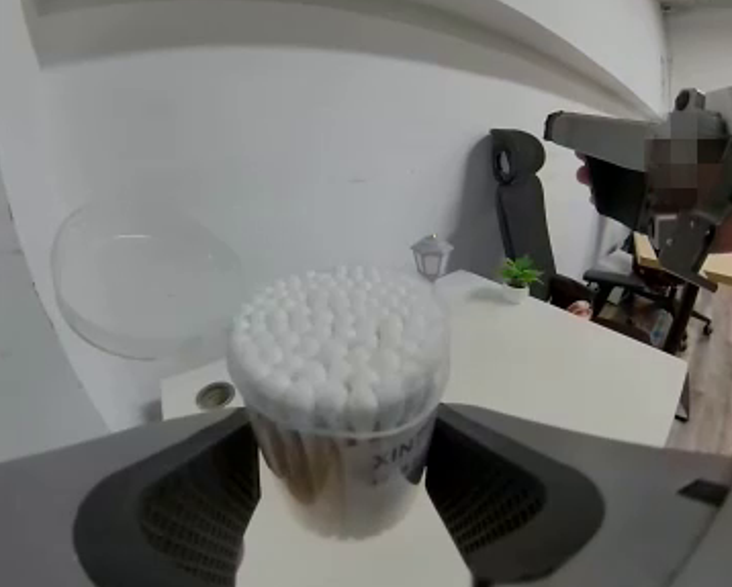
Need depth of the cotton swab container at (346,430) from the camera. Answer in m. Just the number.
0.071

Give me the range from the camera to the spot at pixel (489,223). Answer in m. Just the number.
1.063

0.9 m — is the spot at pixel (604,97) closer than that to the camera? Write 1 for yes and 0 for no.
0

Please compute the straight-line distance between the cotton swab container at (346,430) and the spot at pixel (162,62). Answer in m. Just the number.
0.614

